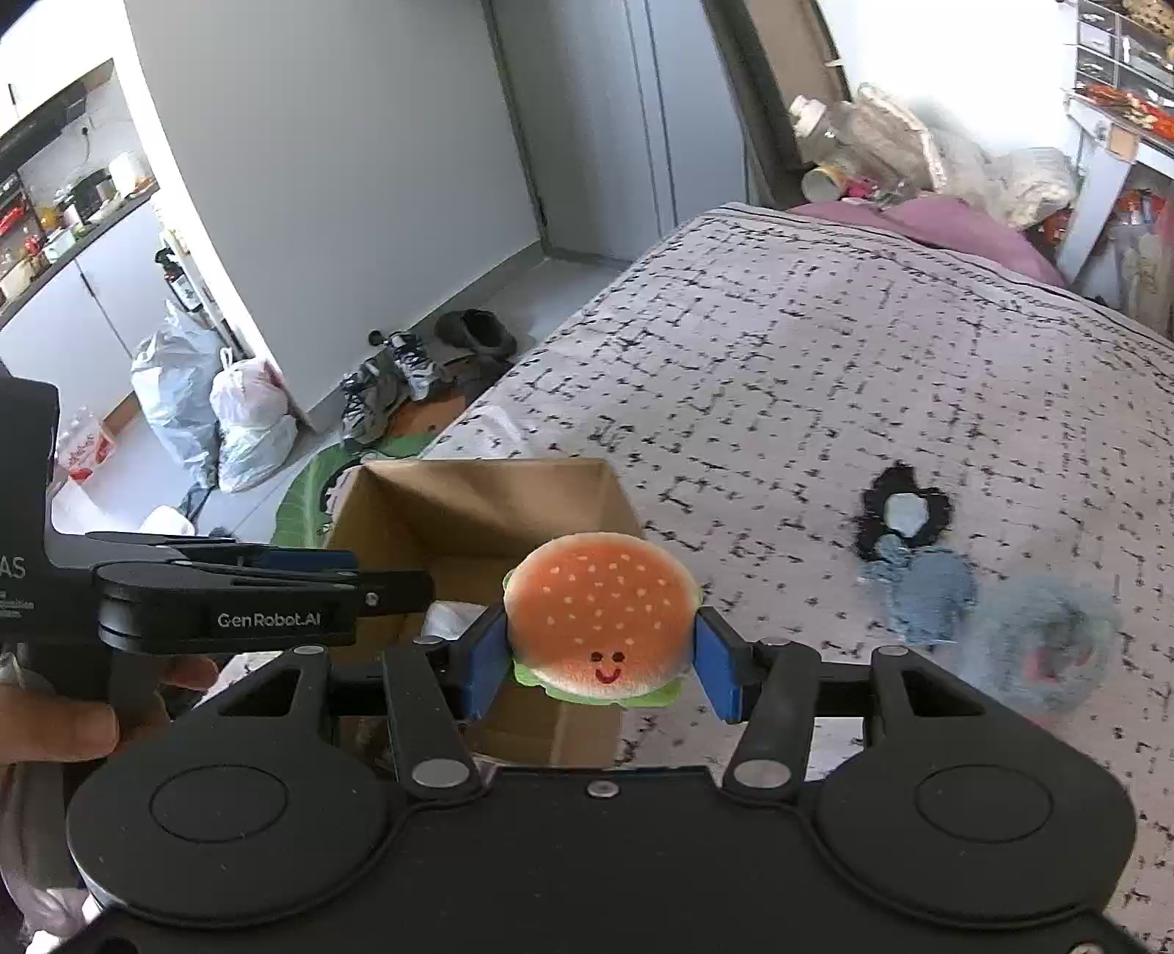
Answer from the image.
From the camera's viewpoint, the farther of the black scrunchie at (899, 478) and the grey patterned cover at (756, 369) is the grey patterned cover.
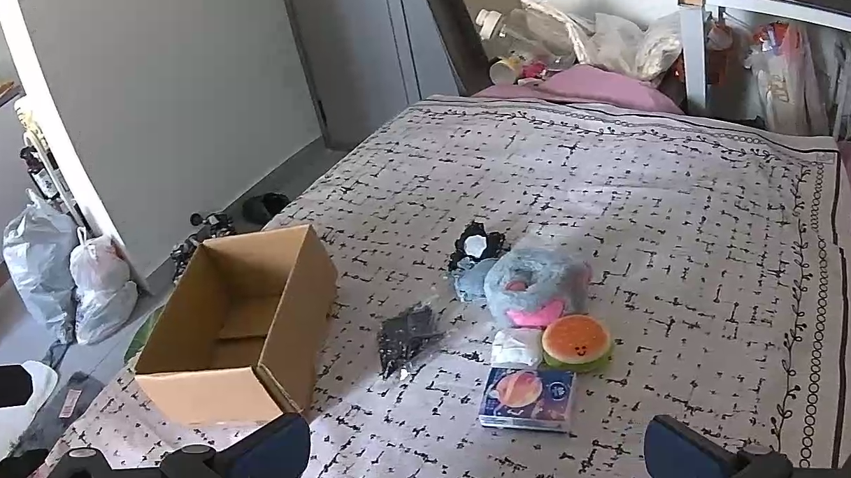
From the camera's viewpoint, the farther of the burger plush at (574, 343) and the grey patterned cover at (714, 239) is the grey patterned cover.
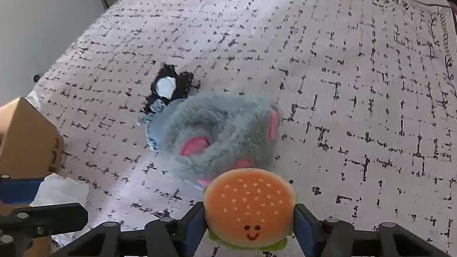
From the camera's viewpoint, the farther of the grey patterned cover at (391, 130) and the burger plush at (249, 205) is the grey patterned cover.
